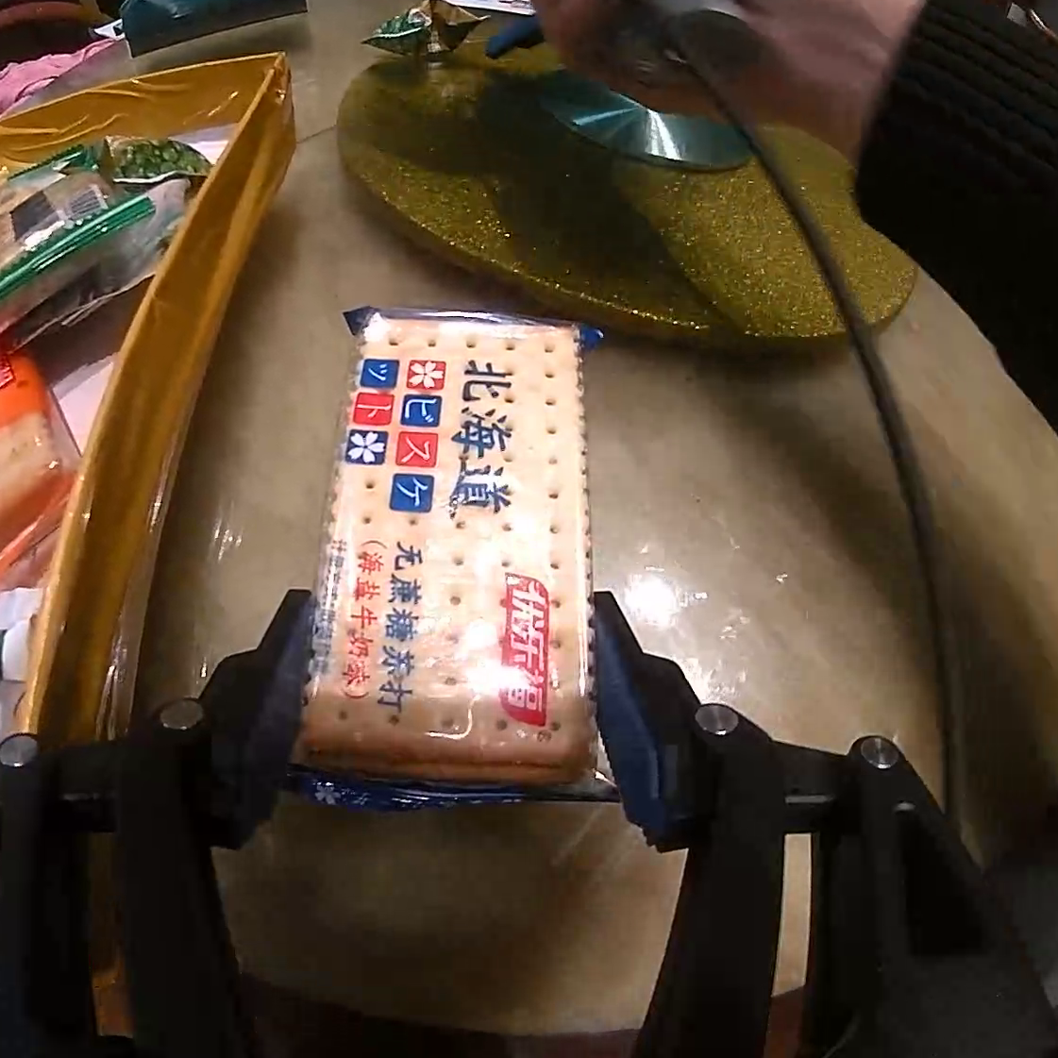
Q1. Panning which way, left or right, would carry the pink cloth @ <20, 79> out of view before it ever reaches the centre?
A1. right

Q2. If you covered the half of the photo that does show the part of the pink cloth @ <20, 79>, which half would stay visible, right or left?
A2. right

